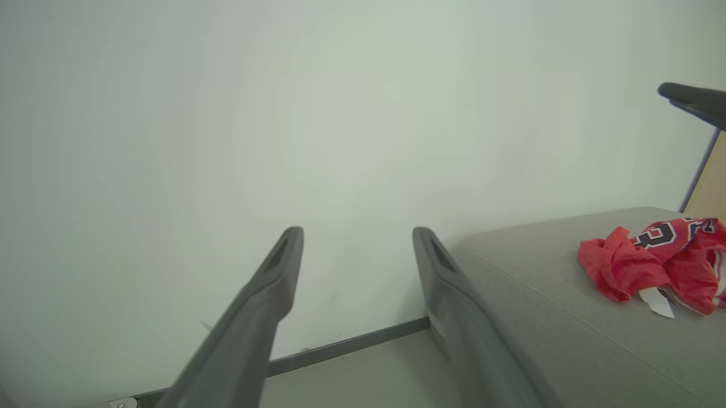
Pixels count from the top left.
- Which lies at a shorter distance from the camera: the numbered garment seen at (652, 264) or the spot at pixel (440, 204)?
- the numbered garment seen at (652, 264)
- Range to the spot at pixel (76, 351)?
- approximately 0.439 meters
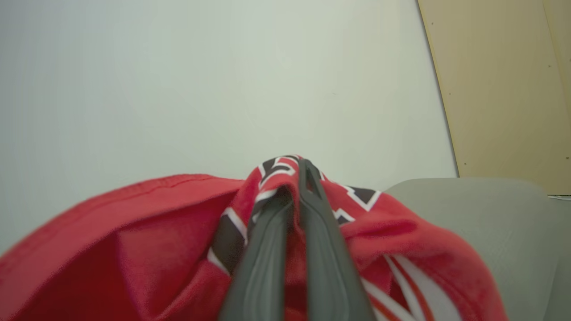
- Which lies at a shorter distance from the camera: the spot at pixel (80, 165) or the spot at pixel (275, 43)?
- the spot at pixel (80, 165)
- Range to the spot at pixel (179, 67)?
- approximately 0.632 meters
